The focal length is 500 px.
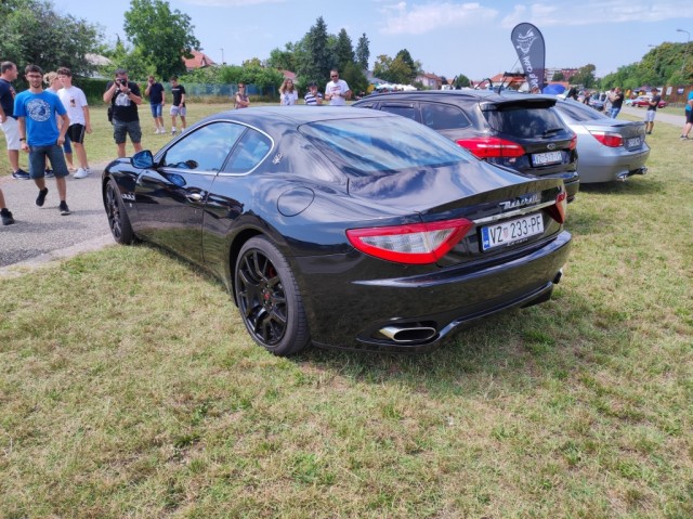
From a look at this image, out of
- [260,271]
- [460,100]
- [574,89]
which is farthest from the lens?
[574,89]

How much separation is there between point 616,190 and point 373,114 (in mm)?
6205

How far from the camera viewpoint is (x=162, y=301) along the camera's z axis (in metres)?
3.80

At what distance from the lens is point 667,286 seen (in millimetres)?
4195

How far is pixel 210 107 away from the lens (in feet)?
116

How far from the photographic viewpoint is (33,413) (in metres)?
2.52

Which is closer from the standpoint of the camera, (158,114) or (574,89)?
(158,114)

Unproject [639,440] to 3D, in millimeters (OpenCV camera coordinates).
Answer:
(1381, 852, 2336)

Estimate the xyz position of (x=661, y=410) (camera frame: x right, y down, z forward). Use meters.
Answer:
(1.63, 0.78, 2.57)

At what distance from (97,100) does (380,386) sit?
138 feet

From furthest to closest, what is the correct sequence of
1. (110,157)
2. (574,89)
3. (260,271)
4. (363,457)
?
(574,89)
(110,157)
(260,271)
(363,457)

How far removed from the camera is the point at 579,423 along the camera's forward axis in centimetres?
244

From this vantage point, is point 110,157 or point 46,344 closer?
point 46,344

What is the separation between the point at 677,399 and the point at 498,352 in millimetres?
946

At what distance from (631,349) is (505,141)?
2.53 metres

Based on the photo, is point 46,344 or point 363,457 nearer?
point 363,457

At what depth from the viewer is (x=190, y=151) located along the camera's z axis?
3.95 meters

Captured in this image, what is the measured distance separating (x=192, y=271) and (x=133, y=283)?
0.49m

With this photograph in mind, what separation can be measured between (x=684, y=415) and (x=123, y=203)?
15.3ft

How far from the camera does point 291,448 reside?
2281mm

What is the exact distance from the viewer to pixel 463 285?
2.50 m

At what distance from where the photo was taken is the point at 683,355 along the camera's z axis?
310cm

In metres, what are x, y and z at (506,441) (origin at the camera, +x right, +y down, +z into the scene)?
(0.75, 0.86, 2.33)
